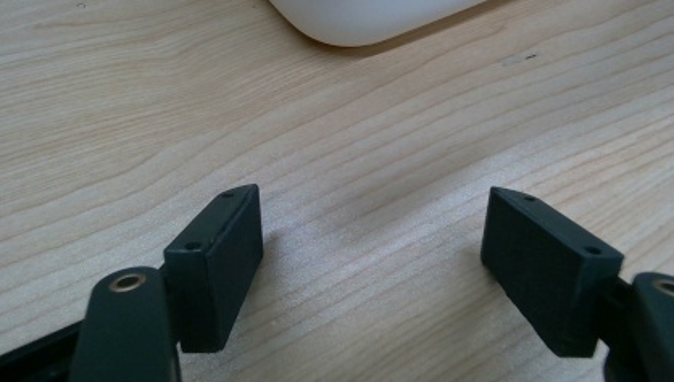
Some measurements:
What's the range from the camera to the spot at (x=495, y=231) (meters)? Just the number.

0.084

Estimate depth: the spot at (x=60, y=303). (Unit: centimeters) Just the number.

9.9

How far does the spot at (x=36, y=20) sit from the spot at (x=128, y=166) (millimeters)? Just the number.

102

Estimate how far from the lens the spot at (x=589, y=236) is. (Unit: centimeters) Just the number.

6.2

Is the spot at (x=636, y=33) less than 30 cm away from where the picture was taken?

yes

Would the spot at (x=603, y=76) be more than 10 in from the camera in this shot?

no

